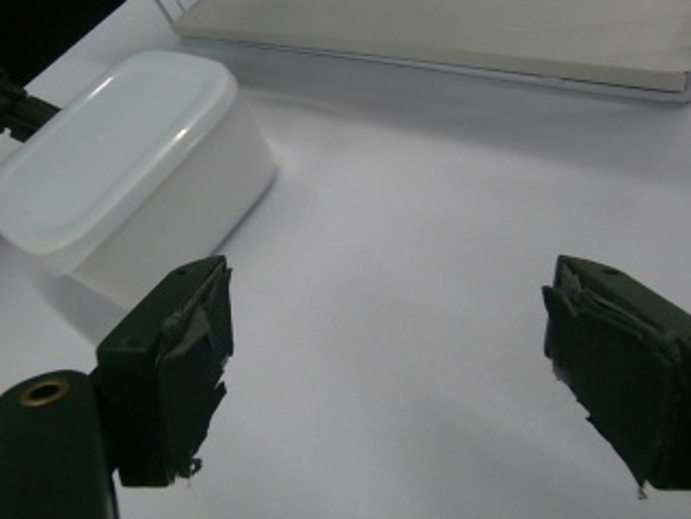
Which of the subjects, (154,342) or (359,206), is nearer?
(154,342)

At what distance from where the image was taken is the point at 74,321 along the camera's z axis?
258 millimetres

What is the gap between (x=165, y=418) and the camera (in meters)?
0.068

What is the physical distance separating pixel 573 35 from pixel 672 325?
8.20 inches

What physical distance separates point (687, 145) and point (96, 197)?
0.810 feet

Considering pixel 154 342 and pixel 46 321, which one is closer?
pixel 154 342

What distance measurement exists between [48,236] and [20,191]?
0.162 ft

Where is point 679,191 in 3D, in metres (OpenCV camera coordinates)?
(0.129, -0.026, 0.179)

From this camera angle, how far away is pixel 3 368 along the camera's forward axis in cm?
25.6

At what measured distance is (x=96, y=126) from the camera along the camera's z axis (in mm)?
235

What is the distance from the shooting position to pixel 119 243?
0.663ft

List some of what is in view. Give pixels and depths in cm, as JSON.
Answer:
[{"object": "white rectangular lidded container", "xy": [128, 184], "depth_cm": 19.7}]

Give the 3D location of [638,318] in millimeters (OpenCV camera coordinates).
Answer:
(45, 9, 72)

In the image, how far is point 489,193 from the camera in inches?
8.27

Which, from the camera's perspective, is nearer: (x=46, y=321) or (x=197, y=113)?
(x=197, y=113)

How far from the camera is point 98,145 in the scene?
224 mm

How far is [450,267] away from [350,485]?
9.3cm

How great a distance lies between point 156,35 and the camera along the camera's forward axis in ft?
1.446
